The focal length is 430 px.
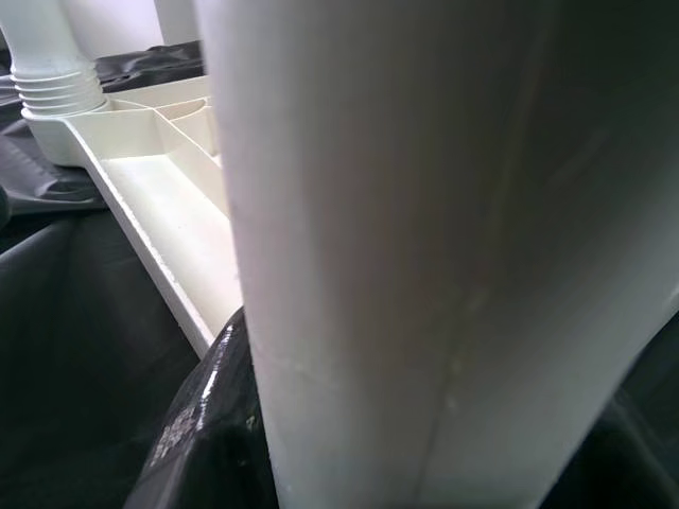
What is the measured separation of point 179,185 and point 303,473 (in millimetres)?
251

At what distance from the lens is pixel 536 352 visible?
0.05m

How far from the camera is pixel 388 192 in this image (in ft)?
0.15

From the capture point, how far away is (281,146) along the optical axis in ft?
0.16

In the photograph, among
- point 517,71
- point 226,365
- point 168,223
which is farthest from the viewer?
point 168,223

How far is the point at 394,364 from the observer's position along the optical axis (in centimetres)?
5.5

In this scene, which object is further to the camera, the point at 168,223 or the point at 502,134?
the point at 168,223

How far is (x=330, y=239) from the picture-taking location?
0.165 ft

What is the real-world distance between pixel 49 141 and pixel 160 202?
0.308ft

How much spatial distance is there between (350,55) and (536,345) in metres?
0.04

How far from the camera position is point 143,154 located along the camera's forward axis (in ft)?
1.01

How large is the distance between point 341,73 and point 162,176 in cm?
27.3

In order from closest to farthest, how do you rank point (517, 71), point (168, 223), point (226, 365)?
point (517, 71) → point (226, 365) → point (168, 223)

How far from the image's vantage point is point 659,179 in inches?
1.75

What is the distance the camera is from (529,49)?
3.8 cm

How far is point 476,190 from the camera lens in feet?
0.14

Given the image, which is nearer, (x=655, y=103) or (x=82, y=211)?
(x=655, y=103)

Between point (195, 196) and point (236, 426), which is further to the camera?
point (195, 196)

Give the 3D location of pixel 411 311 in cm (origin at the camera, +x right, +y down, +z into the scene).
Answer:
(0.9, 0.7, 5.2)

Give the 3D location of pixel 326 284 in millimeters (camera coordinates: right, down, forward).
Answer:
(-2, 4, 53)

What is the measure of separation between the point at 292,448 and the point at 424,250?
3.5cm

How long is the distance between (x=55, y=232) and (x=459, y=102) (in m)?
0.27

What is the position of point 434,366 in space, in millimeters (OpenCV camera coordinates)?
(12, 15, 55)
